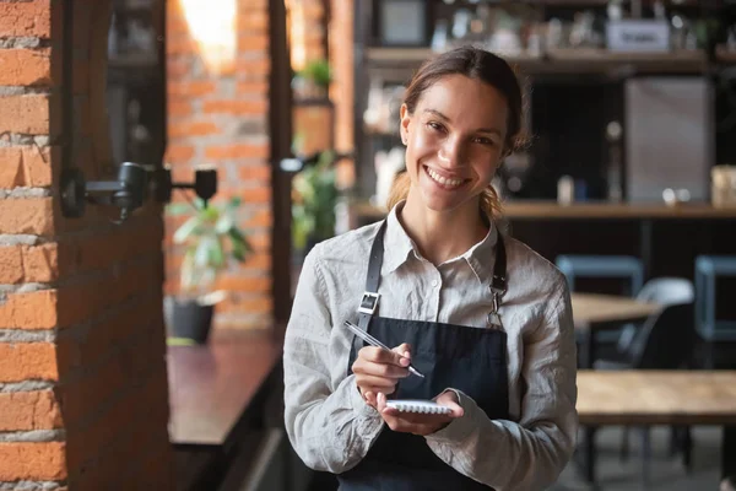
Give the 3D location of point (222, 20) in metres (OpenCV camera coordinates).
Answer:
(-0.58, -0.89, 3.89)

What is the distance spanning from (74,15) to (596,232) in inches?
244

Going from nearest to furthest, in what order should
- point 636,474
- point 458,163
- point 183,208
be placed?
point 458,163, point 183,208, point 636,474

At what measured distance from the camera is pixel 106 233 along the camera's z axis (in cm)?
169

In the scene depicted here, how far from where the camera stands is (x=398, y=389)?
1.42 meters

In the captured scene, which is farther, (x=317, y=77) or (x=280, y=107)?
(x=317, y=77)

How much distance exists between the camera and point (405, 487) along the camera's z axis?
1.44 metres

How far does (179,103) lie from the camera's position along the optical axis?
3.91 m

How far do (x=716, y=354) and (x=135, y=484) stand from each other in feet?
18.8

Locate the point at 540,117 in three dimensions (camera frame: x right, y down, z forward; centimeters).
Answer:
(150, -112, 854)

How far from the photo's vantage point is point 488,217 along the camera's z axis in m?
1.56

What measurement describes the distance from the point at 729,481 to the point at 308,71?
4.59 meters

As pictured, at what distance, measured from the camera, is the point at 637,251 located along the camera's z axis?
7312mm

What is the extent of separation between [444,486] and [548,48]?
6.42 metres

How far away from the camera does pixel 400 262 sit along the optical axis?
1.46m

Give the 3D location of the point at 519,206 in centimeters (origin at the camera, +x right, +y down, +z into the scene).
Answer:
(104, -26, 672)

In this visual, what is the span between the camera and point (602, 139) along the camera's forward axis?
8.52 m

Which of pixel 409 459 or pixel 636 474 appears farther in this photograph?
pixel 636 474

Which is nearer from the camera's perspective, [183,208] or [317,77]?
[183,208]

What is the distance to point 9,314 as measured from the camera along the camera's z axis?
1.45m

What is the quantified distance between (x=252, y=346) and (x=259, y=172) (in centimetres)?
75

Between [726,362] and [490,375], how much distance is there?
224 inches

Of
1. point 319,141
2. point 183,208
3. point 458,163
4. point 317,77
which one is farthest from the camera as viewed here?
point 319,141
